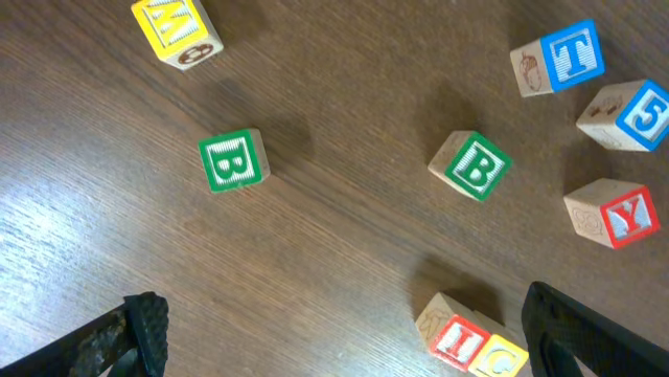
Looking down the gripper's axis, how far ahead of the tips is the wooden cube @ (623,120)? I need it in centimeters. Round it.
12
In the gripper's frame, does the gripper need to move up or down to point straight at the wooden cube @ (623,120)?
up
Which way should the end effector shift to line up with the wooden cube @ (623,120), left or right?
right
